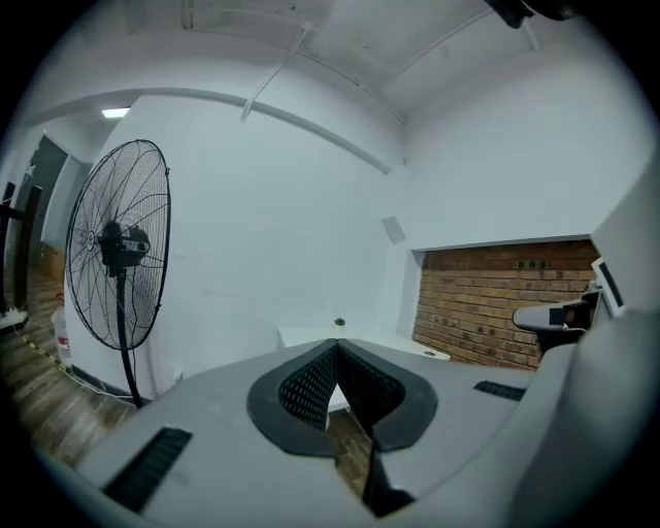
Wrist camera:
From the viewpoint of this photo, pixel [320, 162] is 95.5cm away.
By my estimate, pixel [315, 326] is 91.1cm from the camera.
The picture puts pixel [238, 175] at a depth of 72.2cm.
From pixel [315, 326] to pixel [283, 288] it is 30.8cm.
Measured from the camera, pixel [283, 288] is 83.6cm away.
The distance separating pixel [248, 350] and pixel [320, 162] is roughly 124.8cm.
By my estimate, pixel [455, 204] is 85.8cm from the camera.
